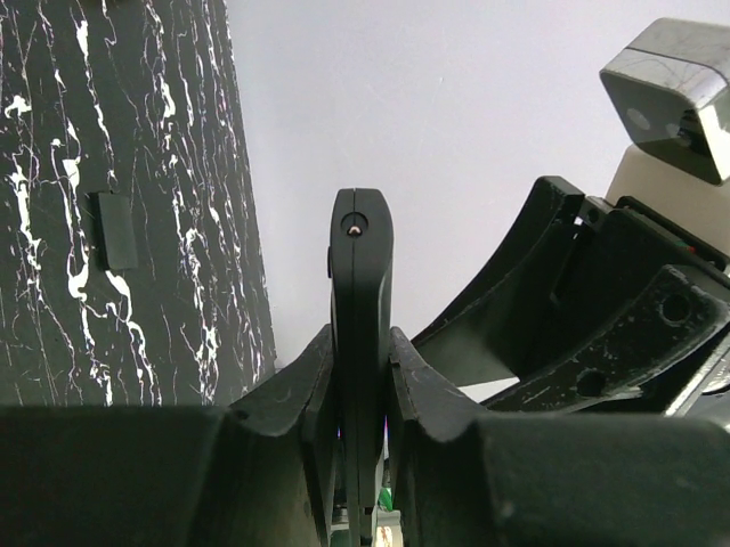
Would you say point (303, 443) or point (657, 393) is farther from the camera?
point (657, 393)
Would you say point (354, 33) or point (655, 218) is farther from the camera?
point (354, 33)
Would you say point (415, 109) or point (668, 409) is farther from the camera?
point (415, 109)
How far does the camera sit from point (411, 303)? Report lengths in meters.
0.799
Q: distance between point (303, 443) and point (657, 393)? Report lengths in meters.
0.122
